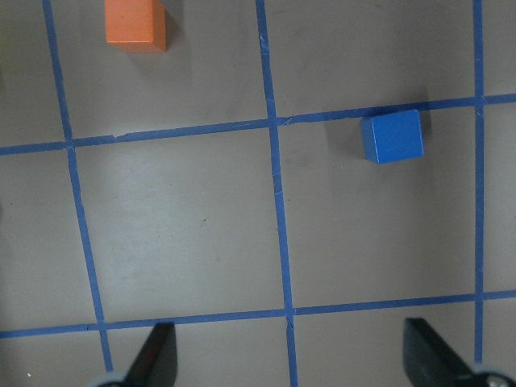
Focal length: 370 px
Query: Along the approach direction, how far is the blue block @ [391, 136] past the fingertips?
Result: roughly 23.6 centimeters
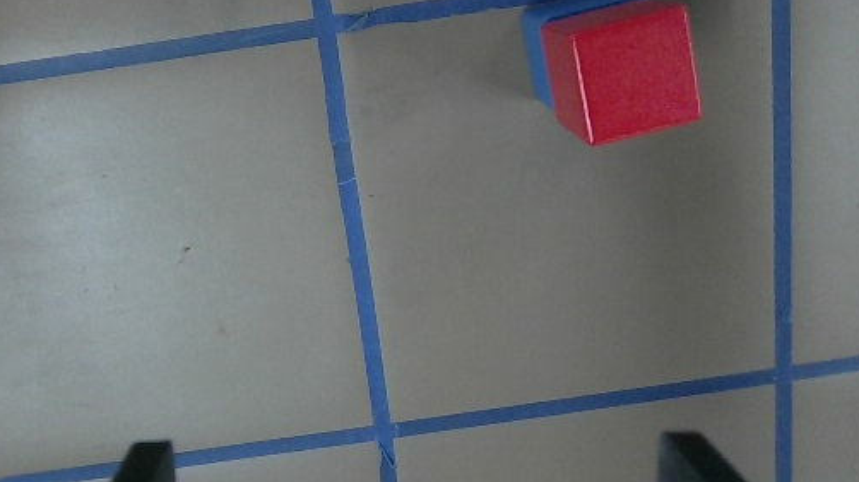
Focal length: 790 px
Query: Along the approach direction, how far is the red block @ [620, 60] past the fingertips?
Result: roughly 17.4 centimeters
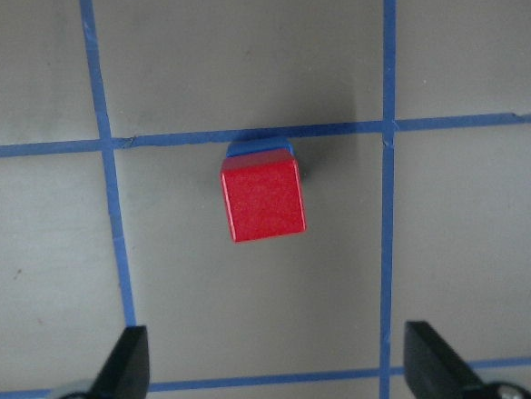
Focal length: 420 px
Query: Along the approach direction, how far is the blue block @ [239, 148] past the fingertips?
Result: roughly 16.9 centimeters
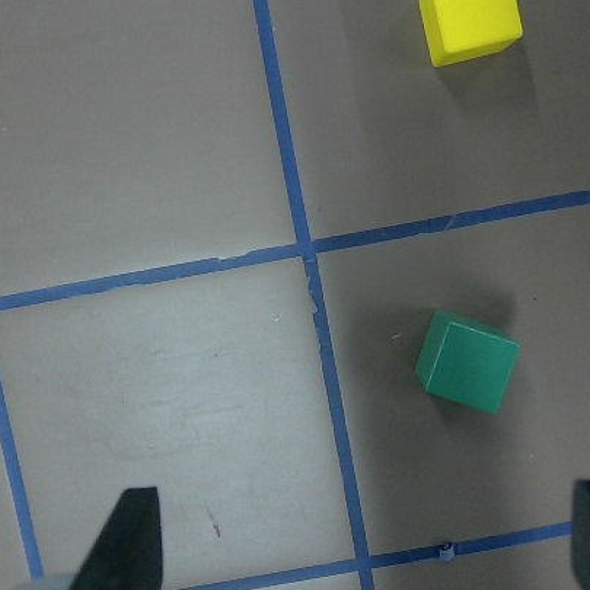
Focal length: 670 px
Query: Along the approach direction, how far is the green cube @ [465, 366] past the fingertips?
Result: roughly 27.1 centimeters
